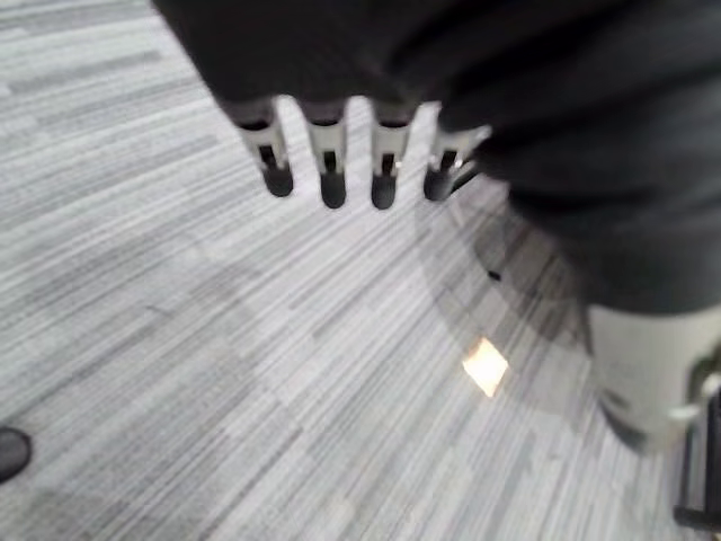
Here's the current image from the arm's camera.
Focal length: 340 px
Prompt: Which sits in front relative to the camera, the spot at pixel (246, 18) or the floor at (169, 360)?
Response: Pretty sure it's the spot at pixel (246, 18).

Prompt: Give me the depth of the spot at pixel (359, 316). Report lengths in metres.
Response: The depth is 0.677 m.

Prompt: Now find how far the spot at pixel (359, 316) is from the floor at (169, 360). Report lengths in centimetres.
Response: Somewhere around 32.9 cm.

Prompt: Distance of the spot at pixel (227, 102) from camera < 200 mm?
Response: Yes.

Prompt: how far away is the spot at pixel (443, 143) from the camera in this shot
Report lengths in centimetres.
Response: I'd say 12.6 cm.

